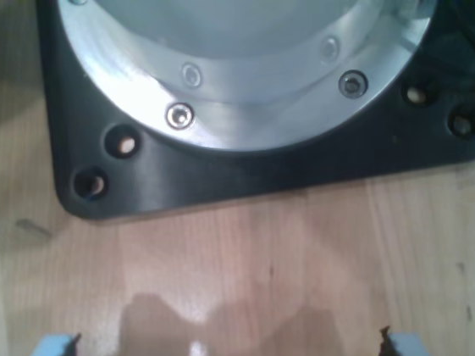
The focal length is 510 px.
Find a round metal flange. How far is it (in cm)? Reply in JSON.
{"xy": [258, 67], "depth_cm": 10.9}
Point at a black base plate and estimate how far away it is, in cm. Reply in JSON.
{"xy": [395, 136], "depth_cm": 16.1}
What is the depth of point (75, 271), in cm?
17.6
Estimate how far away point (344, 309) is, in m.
0.165
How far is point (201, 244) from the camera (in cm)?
17.2
